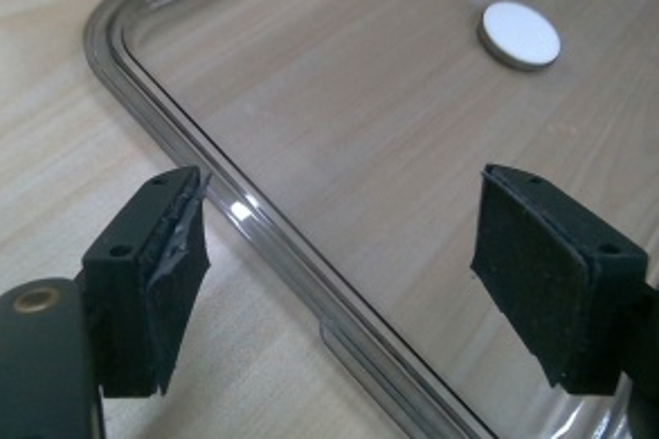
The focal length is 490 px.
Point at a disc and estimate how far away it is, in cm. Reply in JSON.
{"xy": [520, 34], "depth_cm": 21.1}
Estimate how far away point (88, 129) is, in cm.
15.1
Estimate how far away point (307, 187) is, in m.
0.157
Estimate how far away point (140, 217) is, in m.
0.080
